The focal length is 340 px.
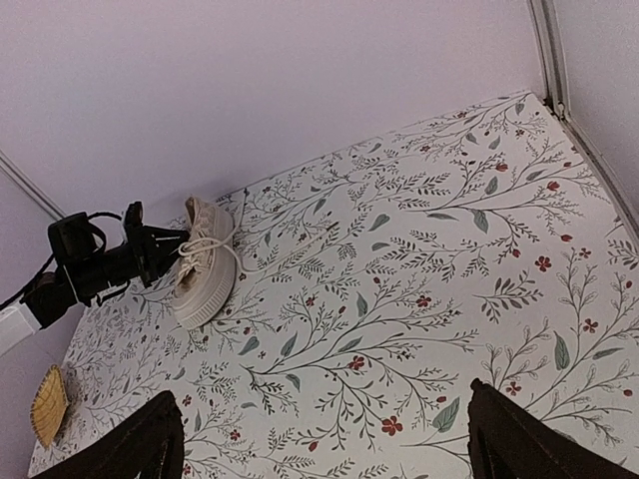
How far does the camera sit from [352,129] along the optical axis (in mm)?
556

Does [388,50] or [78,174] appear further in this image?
[78,174]

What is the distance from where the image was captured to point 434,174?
0.432m

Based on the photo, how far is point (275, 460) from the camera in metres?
0.289

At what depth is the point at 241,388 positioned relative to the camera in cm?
36.9

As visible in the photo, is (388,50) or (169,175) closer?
(388,50)

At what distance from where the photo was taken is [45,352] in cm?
67.4

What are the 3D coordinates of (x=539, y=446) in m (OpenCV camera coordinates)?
(0.049, 0.047, 0.055)

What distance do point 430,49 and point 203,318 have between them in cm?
51.4

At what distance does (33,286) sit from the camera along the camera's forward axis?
0.370 meters

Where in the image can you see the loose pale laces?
(229, 239)

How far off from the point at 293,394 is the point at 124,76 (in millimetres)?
588

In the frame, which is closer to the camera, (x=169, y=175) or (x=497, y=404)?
(x=497, y=404)

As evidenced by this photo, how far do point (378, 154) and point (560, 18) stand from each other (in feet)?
1.156

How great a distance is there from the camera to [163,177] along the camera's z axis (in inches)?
26.80

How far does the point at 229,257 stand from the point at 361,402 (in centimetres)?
30.8

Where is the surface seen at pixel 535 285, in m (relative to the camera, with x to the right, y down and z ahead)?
(0.201, 0.045, 0.273)

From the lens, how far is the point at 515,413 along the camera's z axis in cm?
7.0
